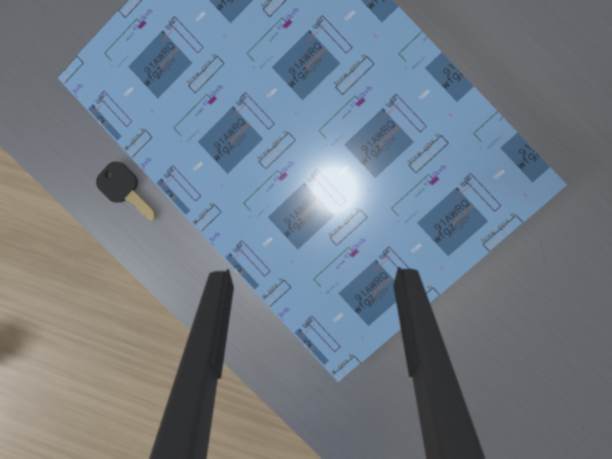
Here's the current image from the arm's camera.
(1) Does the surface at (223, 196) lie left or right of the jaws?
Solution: left
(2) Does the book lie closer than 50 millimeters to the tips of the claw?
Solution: No.
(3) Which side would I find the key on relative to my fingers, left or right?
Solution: left
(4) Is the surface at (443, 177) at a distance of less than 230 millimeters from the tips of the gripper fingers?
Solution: Yes.
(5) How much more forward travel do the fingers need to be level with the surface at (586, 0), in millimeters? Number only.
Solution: 136
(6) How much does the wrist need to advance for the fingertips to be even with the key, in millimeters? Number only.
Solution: 86
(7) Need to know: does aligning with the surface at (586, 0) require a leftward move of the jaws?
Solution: No.
